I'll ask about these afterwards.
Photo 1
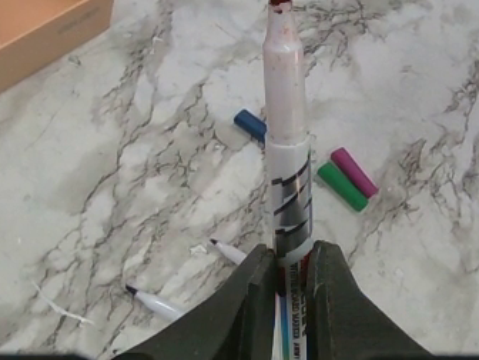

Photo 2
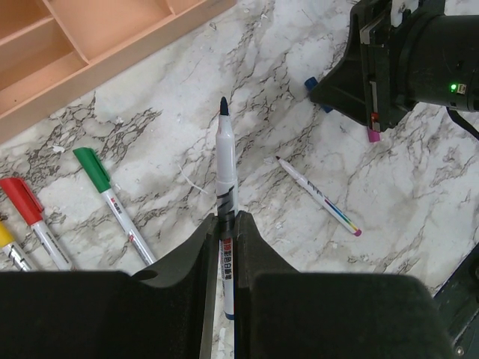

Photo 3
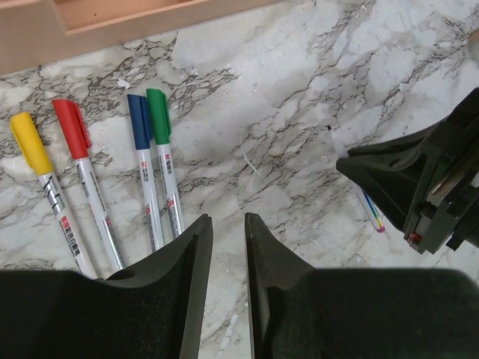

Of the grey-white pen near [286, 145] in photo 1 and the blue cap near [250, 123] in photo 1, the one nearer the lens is the grey-white pen.
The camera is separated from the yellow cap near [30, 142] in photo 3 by 19 centimeters.
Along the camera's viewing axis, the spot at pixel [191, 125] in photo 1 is 38 centimeters out.
